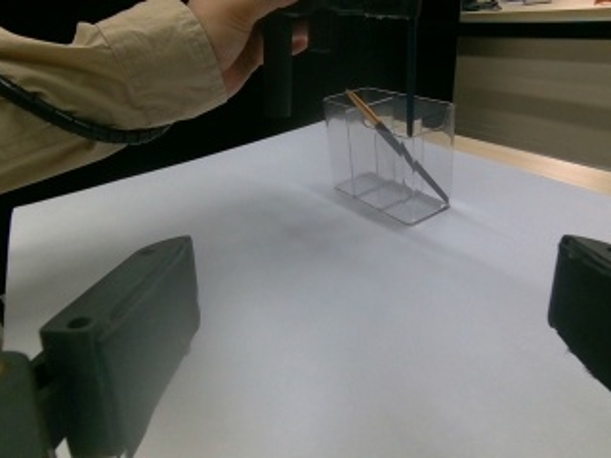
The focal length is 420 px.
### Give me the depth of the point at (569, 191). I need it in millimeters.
Depth: 390 mm.

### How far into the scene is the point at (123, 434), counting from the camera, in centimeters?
Looks like 6.8 cm.

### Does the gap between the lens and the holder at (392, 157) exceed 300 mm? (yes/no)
Yes.

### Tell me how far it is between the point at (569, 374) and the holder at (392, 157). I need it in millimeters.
Close to 214 mm.

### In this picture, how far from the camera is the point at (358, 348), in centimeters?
It's about 25.9 cm away.

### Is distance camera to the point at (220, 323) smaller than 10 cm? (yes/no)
No.

